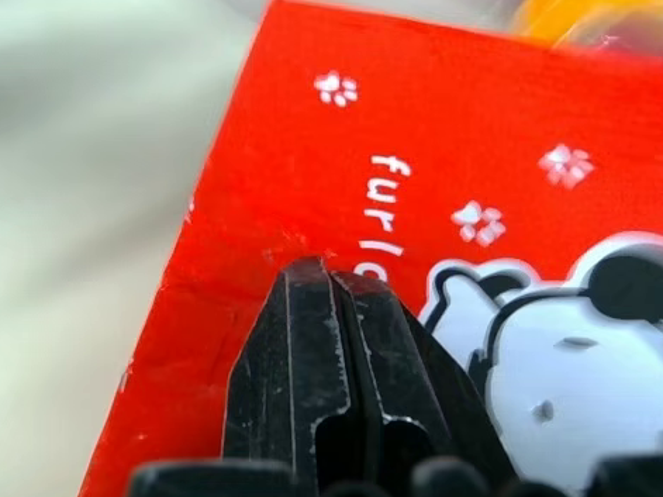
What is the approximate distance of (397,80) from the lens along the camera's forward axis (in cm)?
14.0

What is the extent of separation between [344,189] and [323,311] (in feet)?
0.185

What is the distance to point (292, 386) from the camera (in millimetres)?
65

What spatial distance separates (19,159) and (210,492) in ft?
0.689

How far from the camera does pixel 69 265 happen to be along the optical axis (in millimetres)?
189

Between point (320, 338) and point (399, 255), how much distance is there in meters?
0.054

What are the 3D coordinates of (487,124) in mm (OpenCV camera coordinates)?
(37, -29, 135)

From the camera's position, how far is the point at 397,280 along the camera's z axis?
0.121m

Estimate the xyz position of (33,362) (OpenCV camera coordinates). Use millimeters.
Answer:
(-93, 36, 165)

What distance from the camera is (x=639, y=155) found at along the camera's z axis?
0.132 metres

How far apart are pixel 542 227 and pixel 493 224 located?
0.41 inches

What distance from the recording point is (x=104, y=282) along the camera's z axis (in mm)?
187

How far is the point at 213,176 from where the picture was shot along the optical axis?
12.7 centimetres

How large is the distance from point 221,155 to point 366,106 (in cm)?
3.7

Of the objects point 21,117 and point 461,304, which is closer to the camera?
point 461,304

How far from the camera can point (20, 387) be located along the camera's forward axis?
15.9cm

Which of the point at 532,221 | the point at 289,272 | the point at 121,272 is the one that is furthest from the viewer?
the point at 121,272

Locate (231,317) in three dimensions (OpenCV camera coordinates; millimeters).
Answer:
(-20, 14, 112)

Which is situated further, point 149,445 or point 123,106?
point 123,106

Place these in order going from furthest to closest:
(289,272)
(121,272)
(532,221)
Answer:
(121,272)
(532,221)
(289,272)

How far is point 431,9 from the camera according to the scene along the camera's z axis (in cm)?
34.8

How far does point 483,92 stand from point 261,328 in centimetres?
9.0
